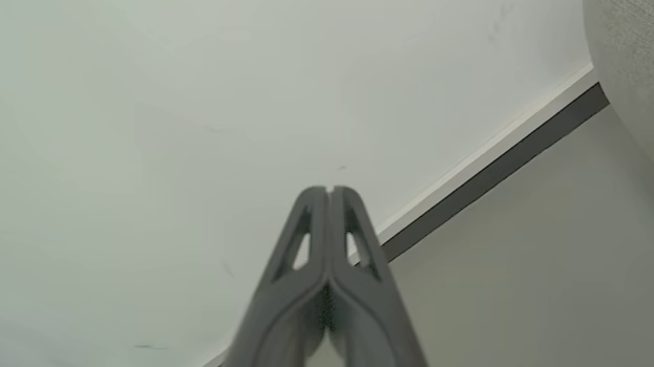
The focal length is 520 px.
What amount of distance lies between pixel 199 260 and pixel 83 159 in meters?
0.25

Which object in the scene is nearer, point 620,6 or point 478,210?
point 620,6

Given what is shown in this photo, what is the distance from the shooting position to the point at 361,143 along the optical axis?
0.73 meters

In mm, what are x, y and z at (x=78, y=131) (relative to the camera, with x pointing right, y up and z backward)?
(-345, 72, -707)

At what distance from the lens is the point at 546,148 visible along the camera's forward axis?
744 millimetres

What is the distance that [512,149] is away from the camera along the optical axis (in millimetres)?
743

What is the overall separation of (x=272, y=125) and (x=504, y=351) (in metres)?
0.42

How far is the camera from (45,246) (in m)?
0.83

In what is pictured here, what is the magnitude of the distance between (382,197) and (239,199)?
22.0 centimetres

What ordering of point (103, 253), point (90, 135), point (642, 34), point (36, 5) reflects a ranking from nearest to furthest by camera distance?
point (642, 34), point (36, 5), point (90, 135), point (103, 253)

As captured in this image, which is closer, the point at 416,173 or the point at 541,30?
the point at 541,30

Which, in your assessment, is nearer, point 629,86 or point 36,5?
point 629,86

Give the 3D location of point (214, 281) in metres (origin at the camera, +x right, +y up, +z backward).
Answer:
(-0.195, -0.169, -0.890)

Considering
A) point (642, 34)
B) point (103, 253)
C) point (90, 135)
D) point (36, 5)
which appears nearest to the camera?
point (642, 34)

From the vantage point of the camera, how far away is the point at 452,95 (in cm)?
69.3

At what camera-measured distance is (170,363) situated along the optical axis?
1.02 m

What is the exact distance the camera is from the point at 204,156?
2.417 ft

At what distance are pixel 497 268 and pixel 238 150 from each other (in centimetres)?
39.9

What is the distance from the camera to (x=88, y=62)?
2.127 ft

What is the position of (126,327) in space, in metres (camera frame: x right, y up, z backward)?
(-0.371, -0.267, -0.953)

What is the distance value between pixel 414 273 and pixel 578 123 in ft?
1.10

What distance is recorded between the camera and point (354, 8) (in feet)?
2.03

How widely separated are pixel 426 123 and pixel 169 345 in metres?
0.66
